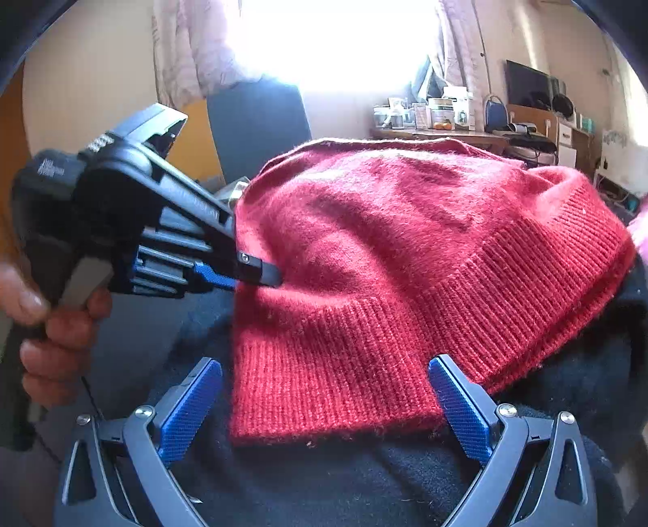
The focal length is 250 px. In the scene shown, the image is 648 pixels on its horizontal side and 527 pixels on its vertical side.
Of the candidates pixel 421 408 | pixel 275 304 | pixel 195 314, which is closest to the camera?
pixel 421 408

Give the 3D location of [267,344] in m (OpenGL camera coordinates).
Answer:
(-0.032, -0.036, -0.139)

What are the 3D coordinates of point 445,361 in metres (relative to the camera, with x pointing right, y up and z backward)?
(0.052, -0.033, -0.093)

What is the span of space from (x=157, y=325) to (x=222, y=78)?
97.4 cm

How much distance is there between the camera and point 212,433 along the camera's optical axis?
11.5 centimetres

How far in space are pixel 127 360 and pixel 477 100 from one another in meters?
1.51

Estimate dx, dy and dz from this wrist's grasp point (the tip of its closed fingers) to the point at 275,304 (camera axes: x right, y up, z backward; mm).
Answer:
(-29, 23, -19)

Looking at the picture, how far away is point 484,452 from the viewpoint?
0.05 meters

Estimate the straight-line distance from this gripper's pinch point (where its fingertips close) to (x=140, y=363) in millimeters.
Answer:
166

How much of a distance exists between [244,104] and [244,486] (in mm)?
1025

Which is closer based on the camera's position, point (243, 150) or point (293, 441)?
point (293, 441)

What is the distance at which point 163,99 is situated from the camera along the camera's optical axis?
65.0 centimetres

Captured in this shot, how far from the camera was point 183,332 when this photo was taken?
0.19 m

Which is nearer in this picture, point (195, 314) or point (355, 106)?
point (195, 314)

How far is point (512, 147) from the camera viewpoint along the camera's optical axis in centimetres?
80.2

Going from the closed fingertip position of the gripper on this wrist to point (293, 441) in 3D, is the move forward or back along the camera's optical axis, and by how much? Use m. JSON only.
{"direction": "back", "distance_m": 0.024}

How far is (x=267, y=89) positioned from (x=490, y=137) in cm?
93.7

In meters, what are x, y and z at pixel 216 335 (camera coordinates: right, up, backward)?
(-0.082, -0.041, -0.179)

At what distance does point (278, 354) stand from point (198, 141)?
0.92 m

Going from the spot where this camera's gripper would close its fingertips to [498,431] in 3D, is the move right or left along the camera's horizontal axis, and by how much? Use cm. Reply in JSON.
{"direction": "right", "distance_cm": 5.2}

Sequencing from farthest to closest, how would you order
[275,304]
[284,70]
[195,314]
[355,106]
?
1. [355,106]
2. [284,70]
3. [195,314]
4. [275,304]

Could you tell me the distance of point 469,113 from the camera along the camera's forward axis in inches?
32.84

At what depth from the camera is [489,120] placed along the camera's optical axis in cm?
95.7

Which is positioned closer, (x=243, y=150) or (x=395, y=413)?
(x=395, y=413)

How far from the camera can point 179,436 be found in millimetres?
63

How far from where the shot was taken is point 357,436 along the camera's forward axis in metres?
0.10

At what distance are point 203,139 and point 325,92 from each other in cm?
60.8
